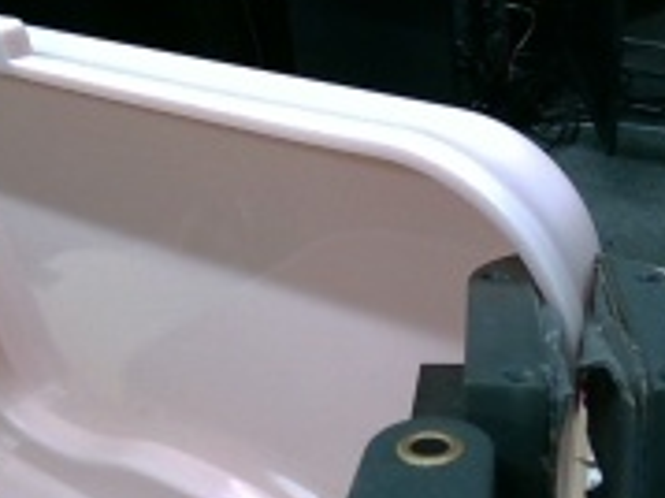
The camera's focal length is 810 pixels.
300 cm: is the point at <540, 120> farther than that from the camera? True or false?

False

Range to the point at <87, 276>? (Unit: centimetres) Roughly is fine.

21 cm

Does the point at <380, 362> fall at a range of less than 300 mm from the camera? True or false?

True

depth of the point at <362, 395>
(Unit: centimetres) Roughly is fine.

17 cm

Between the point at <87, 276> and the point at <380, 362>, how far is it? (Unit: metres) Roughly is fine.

0.09 m

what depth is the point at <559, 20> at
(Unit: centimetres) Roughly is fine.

193 cm

